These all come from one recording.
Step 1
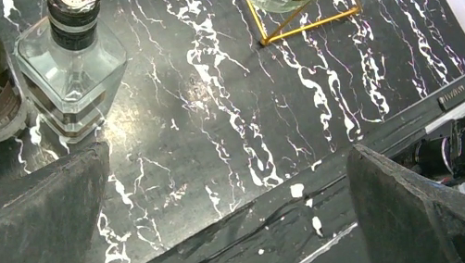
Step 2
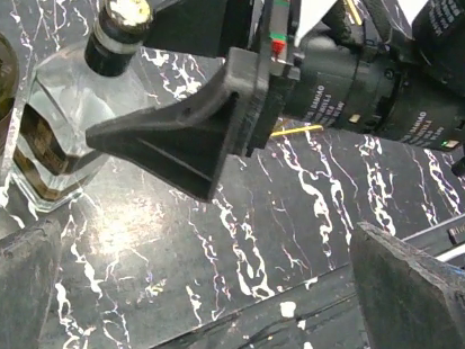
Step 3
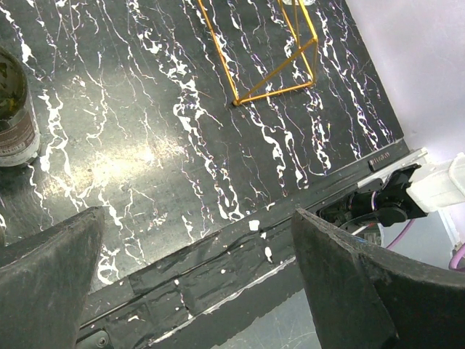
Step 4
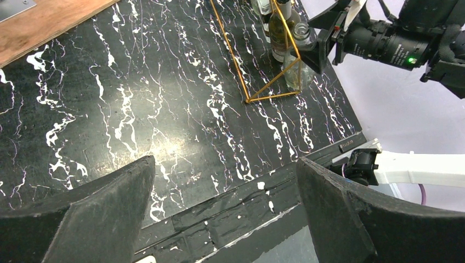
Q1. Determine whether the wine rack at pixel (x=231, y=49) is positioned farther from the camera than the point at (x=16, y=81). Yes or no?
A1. yes

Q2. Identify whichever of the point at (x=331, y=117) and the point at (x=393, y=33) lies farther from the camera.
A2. I'd go with the point at (x=331, y=117).

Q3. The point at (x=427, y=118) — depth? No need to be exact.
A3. Depth: 68 cm.

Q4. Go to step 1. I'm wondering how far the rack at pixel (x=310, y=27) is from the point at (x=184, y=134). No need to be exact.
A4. It comes to 27 cm.

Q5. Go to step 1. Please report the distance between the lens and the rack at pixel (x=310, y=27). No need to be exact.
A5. About 62 cm.

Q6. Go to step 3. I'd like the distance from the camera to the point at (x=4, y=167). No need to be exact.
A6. About 37 cm from the camera.

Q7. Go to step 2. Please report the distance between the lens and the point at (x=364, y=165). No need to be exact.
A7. Roughly 71 cm.

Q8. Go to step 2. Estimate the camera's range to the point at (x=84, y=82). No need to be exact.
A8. 31 cm or so.

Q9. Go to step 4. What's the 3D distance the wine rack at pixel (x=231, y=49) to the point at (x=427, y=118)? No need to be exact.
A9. Estimated: 60 cm.

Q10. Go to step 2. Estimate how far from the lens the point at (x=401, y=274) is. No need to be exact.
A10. It's about 12 cm away.

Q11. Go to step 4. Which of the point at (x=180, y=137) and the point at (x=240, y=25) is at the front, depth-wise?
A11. The point at (x=180, y=137) is in front.

